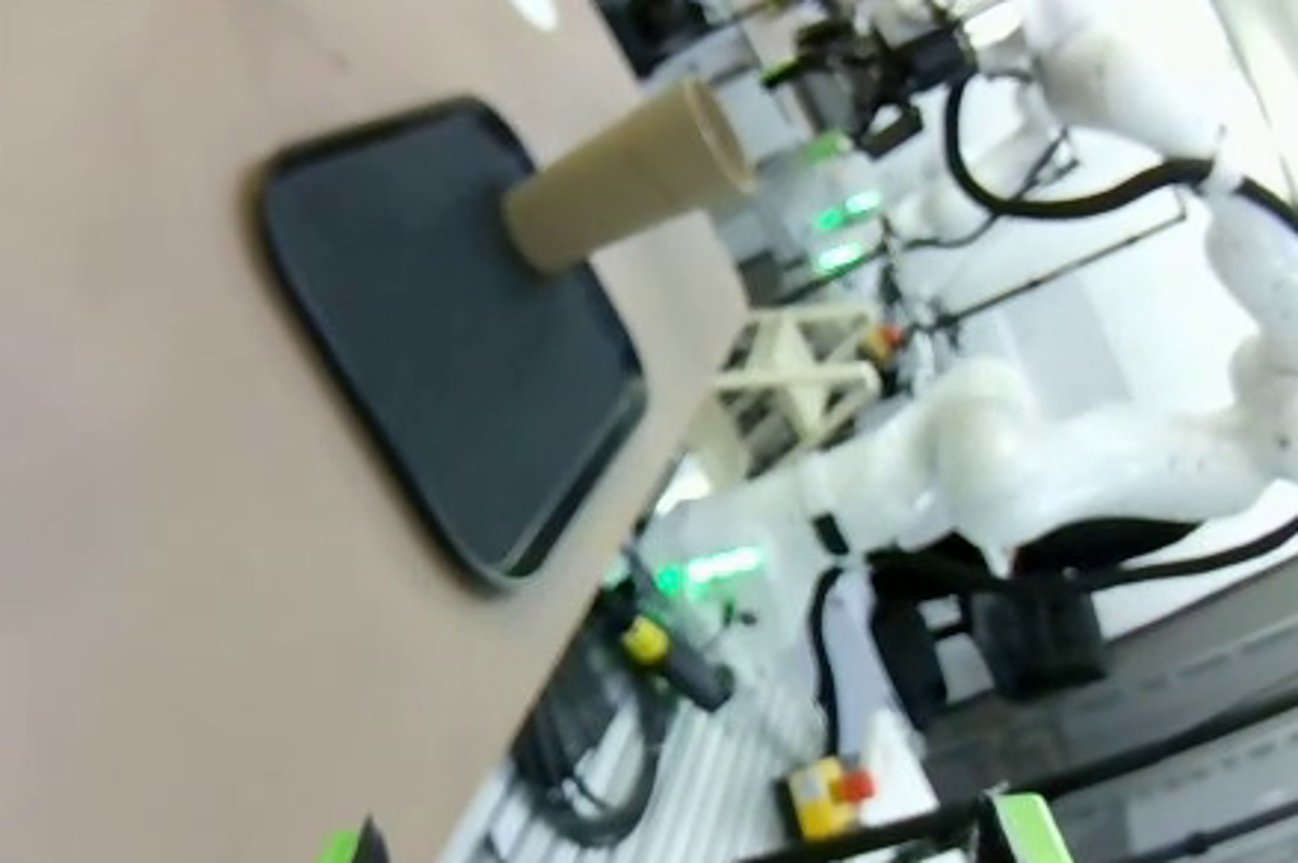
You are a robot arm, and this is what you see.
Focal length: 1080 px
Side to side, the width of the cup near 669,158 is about 2.7 inches.
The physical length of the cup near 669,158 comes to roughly 6.6 inches.
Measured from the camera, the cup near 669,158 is 26.4 inches away.
